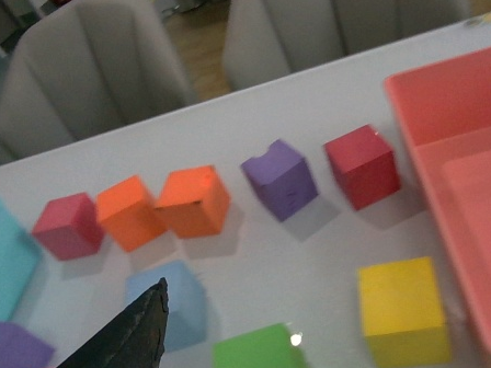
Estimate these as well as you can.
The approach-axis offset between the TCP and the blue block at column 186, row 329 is 216 mm.
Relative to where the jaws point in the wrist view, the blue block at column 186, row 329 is 251 mm down.
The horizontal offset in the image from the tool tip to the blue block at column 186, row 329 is 112 mm left.
